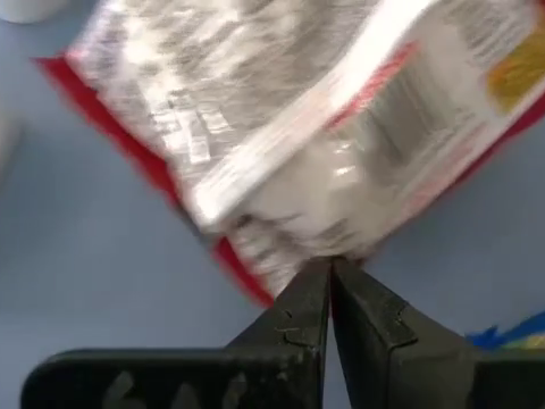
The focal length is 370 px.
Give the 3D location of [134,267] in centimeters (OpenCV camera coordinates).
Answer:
(-6.2, 2.8, 16.9)

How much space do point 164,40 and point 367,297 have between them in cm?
9.5

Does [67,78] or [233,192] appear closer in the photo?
[233,192]

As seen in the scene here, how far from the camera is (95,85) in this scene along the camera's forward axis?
0.124 meters

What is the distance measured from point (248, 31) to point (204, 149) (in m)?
0.036

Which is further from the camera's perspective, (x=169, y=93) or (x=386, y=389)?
(x=169, y=93)

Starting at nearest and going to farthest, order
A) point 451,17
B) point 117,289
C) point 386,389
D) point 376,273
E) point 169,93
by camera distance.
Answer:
point 386,389 < point 451,17 < point 169,93 < point 376,273 < point 117,289

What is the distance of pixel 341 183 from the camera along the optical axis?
0.318ft

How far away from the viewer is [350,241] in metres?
0.100

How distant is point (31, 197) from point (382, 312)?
0.656ft

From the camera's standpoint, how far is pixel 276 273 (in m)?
0.108

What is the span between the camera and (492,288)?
130 mm

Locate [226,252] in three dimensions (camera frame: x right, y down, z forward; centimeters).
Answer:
(-1.4, 1.5, 11.4)

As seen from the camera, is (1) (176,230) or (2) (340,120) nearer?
(2) (340,120)

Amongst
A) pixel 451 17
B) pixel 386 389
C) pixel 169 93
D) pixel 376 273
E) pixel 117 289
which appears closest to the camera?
pixel 386 389

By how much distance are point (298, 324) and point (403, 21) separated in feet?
0.260

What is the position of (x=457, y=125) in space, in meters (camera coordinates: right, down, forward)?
(0.050, -0.021, 0.096)

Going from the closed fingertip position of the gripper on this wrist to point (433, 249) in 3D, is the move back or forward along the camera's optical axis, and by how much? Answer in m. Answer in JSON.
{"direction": "forward", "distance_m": 0.032}

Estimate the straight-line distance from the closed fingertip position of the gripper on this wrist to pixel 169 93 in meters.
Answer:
0.072

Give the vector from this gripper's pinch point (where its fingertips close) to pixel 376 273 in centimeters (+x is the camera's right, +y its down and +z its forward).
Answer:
(2.4, 0.7, 3.4)

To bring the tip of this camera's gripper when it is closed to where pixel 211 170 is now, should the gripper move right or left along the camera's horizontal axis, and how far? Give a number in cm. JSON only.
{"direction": "left", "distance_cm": 3.4}

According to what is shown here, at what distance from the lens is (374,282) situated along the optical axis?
3.34 inches

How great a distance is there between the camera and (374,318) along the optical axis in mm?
67

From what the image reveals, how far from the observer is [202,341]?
0.147 meters

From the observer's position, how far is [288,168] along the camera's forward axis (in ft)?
0.327

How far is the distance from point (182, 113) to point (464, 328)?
121 millimetres
